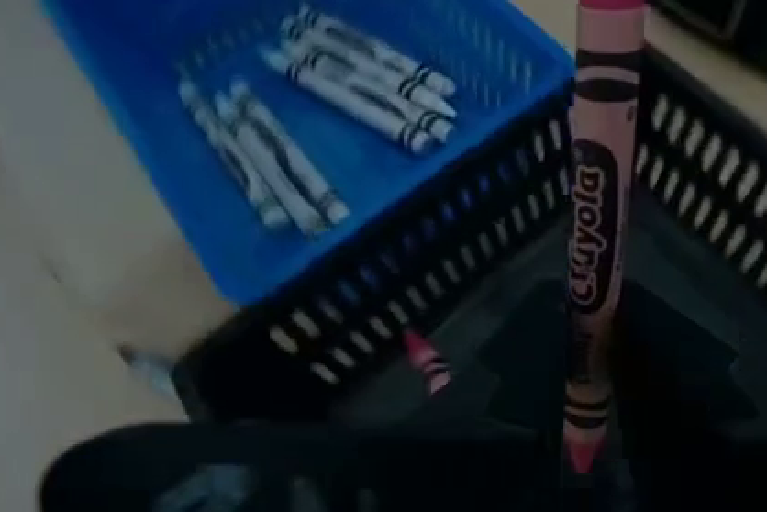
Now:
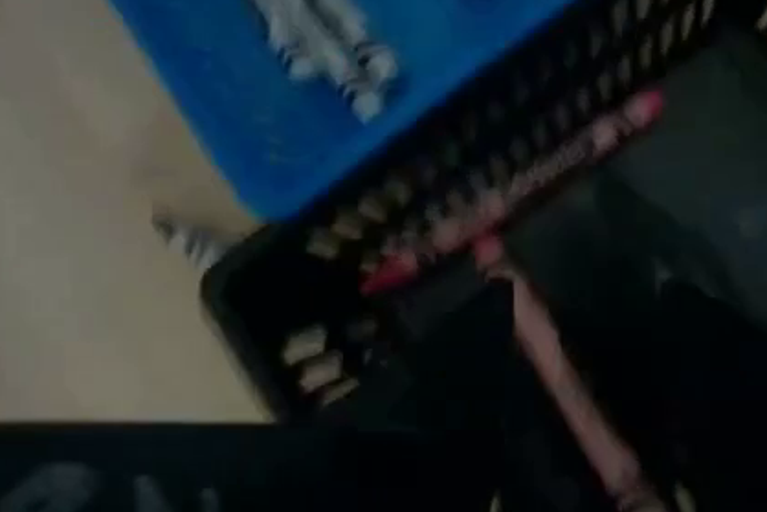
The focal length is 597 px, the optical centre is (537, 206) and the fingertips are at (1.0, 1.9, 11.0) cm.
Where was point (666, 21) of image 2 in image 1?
[561, 168]
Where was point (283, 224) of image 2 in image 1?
[255, 311]
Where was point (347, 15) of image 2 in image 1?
[313, 174]
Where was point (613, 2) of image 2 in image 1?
[515, 147]
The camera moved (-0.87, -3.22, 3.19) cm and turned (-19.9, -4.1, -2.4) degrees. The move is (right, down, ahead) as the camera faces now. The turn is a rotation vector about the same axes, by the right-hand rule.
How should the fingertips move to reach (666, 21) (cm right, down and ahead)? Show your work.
Match in image 1: (561, 168)
Lens distortion: small
With the camera's turn undone = (561, 168) rotated by (19.9, 4.1, 2.4) degrees = (615, -53)
Parallax in y = -53 - 21 = -74 px
Pixels from centre = -53 - 206 = -259 px
Depth = (focal length * move down - pixels from centre * move ahead) / parallax = (597 * (-3.22) - (-259) * 3.19) / (-74) = (-1922.34 - (-826.21)) / (-74) = -1096.13 / (-74) = 14.8 cm
Right of the camera = (x - centre x) * depth / focal length = (666 - 537) * 14.8 / 597 = 3.2 cm
Down from the camera = (y - centre y) * depth / focal length = (21 - 206) * 14.8 / 597 = -4.6 cm
Offset = (right, down, depth) - fingertips = (3.2, -4.6, 14.8) - (1.0, 1.9, 11.0) = (2.2, -6.5, 3.8) cm
Between the fingers? no
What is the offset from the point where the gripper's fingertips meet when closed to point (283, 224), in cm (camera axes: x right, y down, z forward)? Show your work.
Match in image 1: (255, 311)
Lens distortion: small
With the camera's turn undone = (255, 311) rotated by (19.9, 4.1, 2.4) degrees = (305, 91)
Parallax in y = 91 - 224 = -133 px
Pixels from centre = 91 - 206 = -115 px
Depth = (focal length * move down - pixels from centre * move ahead) / parallax = (597 * (-3.22) - (-115) * 3.19) / (-133) = (-1922.34 - (-366.85)) / (-133) = -1555.49 / (-133) = 11.7 cm
Right of the camera = (x - centre x) * depth / focal length = (283 - 537) * 11.7 / 597 = -5.0 cm
Down from the camera = (y - centre y) * depth / focal length = (224 - 206) * 11.7 / 597 = 0.4 cm
Offset = (right, down, depth) - fingertips = (-5.0, 0.4, 11.7) - (1.0, 1.9, 11.0) = (-6.0, -1.5, 0.7) cm
Between the fingers? no
